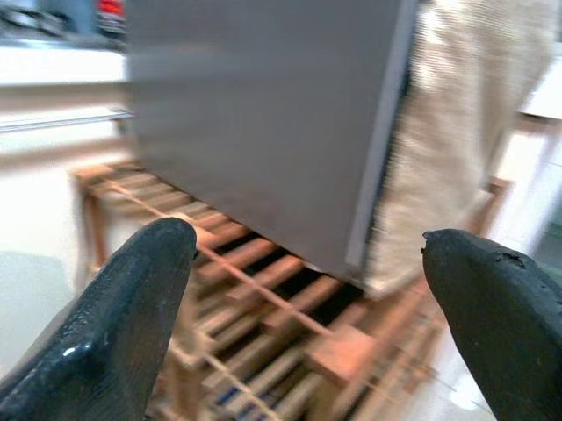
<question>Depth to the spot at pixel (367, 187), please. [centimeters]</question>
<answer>33.9 centimeters.</answer>
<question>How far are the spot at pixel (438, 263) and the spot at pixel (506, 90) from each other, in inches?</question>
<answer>13.1 inches.</answer>
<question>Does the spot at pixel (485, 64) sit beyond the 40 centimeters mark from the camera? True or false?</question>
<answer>False.</answer>
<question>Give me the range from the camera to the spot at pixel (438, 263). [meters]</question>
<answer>0.093 meters.</answer>
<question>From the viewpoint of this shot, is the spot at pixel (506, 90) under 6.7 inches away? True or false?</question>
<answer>False.</answer>
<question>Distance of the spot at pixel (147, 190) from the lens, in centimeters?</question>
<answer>58.9 centimeters.</answer>
